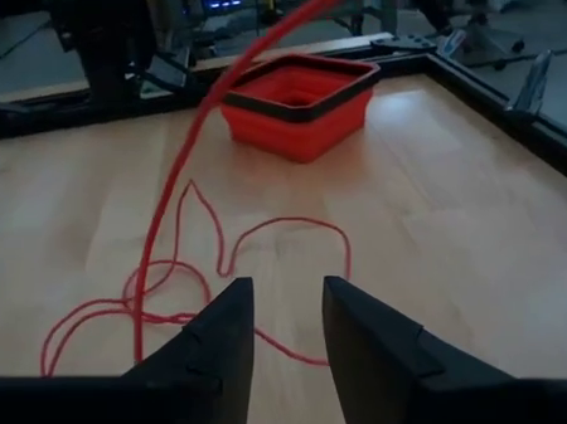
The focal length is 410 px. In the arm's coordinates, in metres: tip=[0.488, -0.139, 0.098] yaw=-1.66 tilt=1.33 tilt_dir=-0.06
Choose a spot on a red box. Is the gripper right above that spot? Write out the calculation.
Red box: at (316, 116)
Where the gripper would land: below the image
Offset right in the image ≈ 0.038 m
Offset up in the image ≈ 0.231 m
Image right, in the arm's axes = (cos(yaw), sin(yaw)) = (cos(-1.66), sin(-1.66)) = (-0.089, -0.996)
Image up, in the arm's axes = (-sin(yaw), cos(yaw)) = (0.996, -0.089)
Move = offset right × image right + offset up × image up = 0.038 × (-0.089, -0.996) + 0.231 × (0.996, -0.089) = (0.227, -0.058) m
Target = tip + move = (0.488, -0.139) + (0.227, -0.058) = (0.715, -0.197) m
Length of the move = √(0.227² + (-0.058)²) = 0.234 m
Lined up (within 0.02 m)? 0.234 ≥ 0.02, so no
